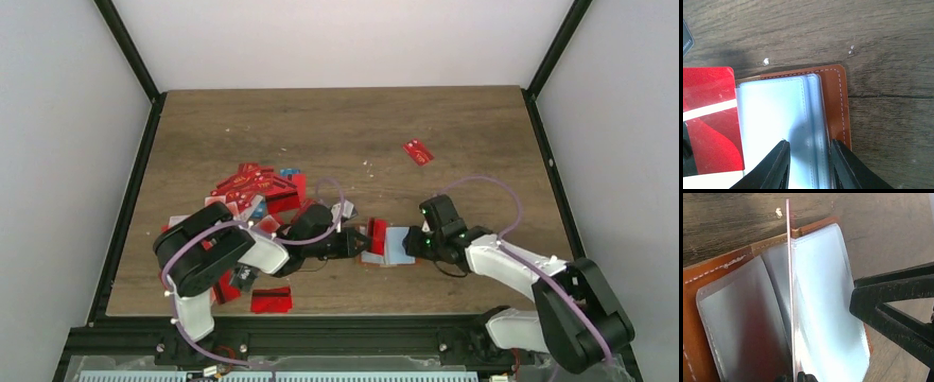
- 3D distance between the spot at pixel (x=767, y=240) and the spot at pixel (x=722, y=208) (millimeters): 27
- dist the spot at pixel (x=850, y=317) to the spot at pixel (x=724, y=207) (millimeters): 95
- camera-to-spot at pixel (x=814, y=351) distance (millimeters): 140
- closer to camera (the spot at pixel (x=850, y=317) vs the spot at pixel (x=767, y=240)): spot at pixel (x=767, y=240)
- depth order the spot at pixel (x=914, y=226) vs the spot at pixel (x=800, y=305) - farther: spot at pixel (x=914, y=226)
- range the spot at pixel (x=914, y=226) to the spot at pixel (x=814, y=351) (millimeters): 305
